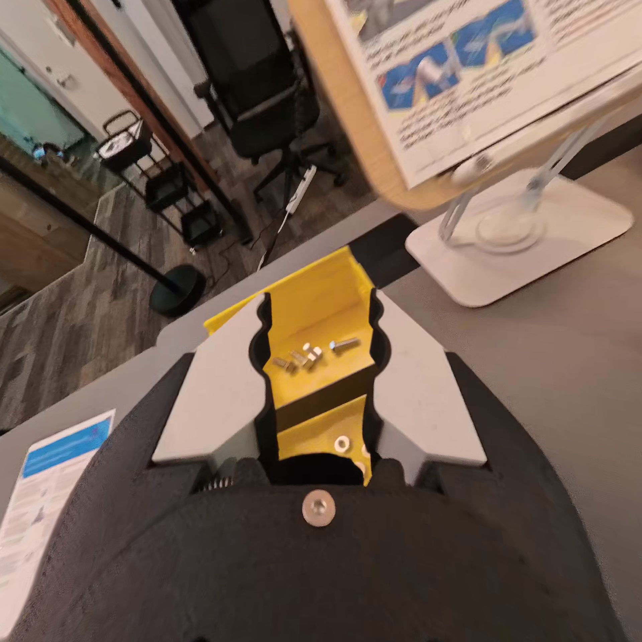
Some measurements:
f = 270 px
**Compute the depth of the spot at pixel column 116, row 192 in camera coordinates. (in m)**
3.195

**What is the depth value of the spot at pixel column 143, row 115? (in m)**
1.876

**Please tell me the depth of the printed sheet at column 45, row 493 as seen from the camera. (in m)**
0.467

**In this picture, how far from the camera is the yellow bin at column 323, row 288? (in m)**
0.362

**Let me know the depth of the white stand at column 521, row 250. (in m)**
0.351

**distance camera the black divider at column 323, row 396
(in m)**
0.291

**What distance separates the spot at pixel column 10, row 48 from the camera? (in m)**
2.287

